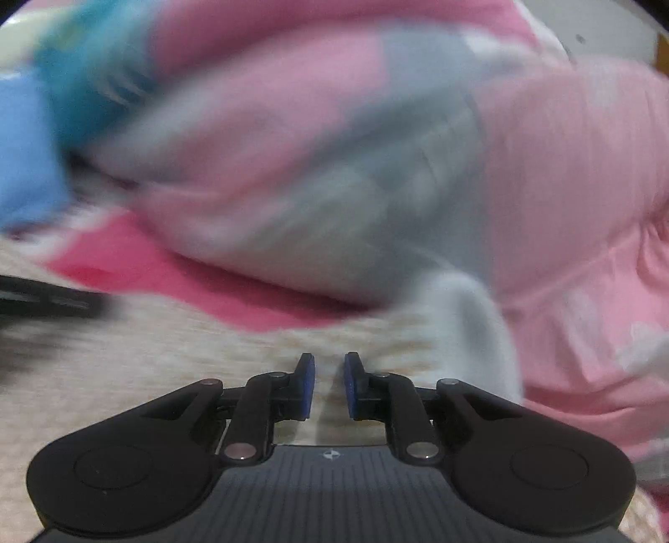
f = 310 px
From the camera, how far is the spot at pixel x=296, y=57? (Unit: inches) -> 7.7 in
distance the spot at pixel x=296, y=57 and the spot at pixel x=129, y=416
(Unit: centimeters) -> 24.8 cm
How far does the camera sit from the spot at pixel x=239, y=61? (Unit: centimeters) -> 20.9 cm
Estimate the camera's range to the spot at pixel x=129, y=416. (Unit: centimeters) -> 6.2 cm
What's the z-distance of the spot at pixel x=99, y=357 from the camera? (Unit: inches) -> 6.0 in
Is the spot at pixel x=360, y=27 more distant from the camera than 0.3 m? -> no
